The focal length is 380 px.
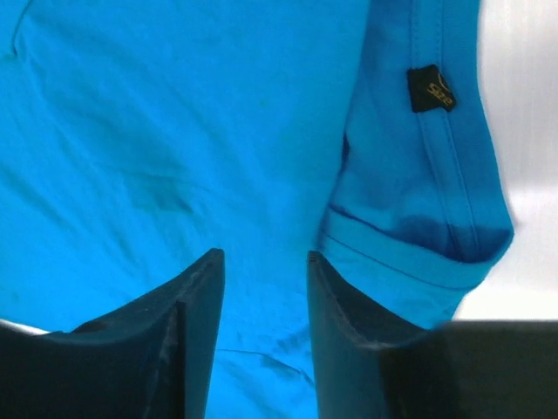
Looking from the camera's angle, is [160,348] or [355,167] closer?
[160,348]

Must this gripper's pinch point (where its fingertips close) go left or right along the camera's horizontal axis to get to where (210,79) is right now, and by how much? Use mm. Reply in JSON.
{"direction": "left", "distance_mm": 26}

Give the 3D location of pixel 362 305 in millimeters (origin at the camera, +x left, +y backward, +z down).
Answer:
(-19, -87, 22)

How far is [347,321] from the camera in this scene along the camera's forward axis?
7.6 cm

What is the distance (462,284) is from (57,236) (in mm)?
275

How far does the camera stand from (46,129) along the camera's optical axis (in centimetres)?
22.9

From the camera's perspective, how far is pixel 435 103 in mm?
145

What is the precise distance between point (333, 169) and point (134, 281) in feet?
0.595

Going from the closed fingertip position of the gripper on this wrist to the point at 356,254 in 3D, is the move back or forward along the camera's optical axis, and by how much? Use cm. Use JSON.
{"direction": "forward", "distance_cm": 4.6}

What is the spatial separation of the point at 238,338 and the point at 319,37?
0.674ft

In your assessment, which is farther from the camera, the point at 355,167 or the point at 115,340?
the point at 355,167

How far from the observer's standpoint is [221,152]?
0.193 m

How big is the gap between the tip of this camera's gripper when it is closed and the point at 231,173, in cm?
6.4

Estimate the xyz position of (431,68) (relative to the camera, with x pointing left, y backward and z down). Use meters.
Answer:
(-0.056, -0.139, -0.052)

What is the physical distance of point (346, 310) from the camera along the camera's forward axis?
83 mm

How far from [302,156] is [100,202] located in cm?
14.5

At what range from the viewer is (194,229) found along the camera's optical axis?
22.8 cm

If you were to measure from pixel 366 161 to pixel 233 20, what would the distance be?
8.2 cm

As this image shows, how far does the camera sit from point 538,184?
0.148 meters

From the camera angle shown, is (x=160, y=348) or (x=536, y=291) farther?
(x=536, y=291)

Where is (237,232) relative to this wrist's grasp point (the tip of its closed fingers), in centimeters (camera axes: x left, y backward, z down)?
(1.8, -6.8, -0.5)

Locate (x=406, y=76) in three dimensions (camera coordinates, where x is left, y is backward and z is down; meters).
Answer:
(-0.049, -0.143, -0.051)

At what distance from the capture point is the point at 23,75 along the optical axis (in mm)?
212

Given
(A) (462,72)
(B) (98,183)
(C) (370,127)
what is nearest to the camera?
(A) (462,72)

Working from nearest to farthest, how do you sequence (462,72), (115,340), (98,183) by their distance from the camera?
(115,340) < (462,72) < (98,183)

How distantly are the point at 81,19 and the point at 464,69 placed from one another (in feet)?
0.566

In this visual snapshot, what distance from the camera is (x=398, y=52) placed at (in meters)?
0.140
